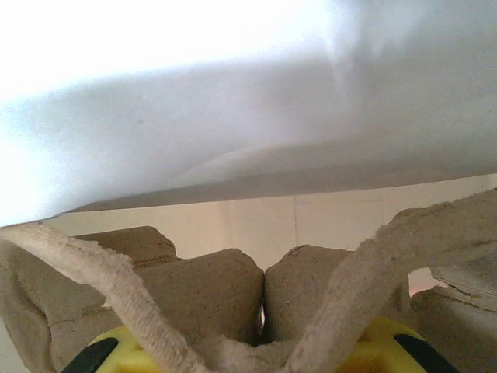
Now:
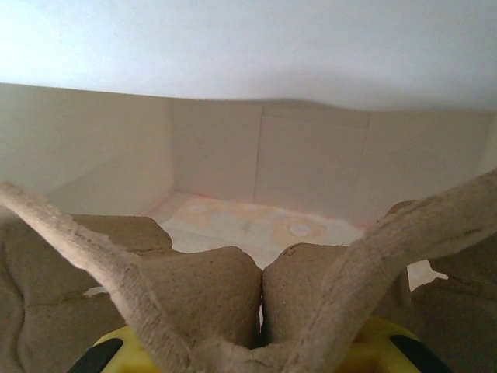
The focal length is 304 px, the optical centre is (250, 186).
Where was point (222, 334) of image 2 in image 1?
on the gripper
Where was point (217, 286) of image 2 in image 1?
on the gripper
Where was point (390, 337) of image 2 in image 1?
on the gripper
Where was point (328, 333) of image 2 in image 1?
on the gripper
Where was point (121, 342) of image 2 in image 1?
on the gripper
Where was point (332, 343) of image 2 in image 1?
on the gripper
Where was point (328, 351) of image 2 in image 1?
on the gripper
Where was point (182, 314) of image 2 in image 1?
on the gripper
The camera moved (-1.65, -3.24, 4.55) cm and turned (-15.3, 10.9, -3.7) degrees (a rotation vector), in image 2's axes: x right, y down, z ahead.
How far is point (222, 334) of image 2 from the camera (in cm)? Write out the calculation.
Match in image 1: it moves with the camera, so can't triangulate
Depth by eye ≈ 6.4 cm
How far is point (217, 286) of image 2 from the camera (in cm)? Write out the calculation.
Match in image 1: it moves with the camera, so can't triangulate
Depth by eye ≈ 7.5 cm
